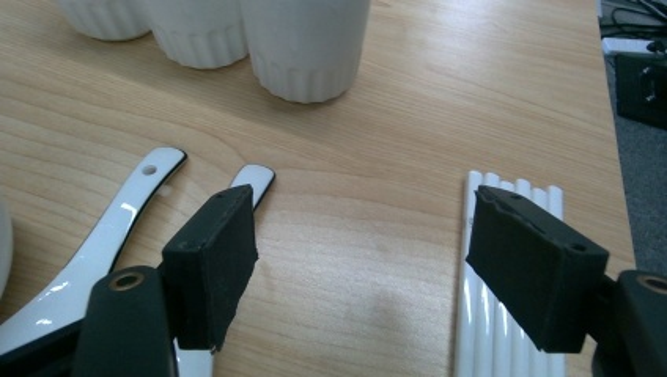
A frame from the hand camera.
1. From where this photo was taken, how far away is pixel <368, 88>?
Approx. 20.5cm
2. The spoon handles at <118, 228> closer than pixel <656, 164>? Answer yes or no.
Yes
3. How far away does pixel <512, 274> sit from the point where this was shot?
Approx. 8.2cm
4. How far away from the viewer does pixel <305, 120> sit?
Approx. 19.0cm
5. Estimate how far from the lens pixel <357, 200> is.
Approx. 16.8cm
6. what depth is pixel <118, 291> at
Approx. 6.2cm
